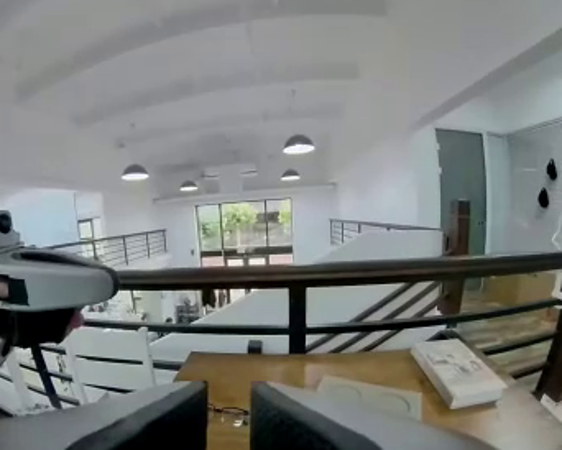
camera depth of the spot at [260, 266]	33.4 in
camera range to the thin white slab near [367, 398]	19.4 in
camera-to-dark railing near [357, 275] distance	32.8 in
depth at the spot at [209, 104]	184.5 in
distance the dark railing near [357, 275] to the thin white slab near [367, 398]	16.1 in
